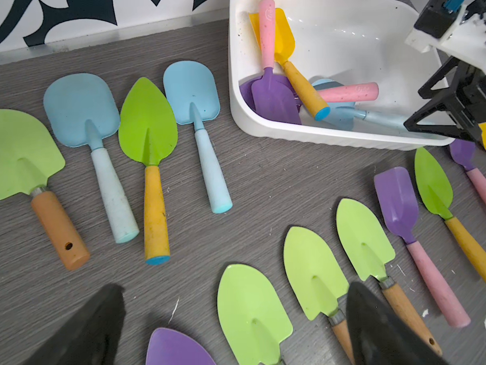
Prompt: To guide a person at the camera from the yellow shovel at [315, 104] to the blue shovel at [78, 101], do I say go left or right?
Response: left

Prompt: In pixel coordinates, is x of the wooden handle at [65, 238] minus x of the yellow shovel at [315, 104] negative or positive?
Response: negative

Prompt: Which sideways direction, left or right, would not bring the gripper nearer to the wooden handle as the camera sees it?
Response: right

Prompt: Suppose the picture is rotated 270 degrees clockwise. Is the blue shovel at [78, 101] then in the bottom or top half?
Response: bottom

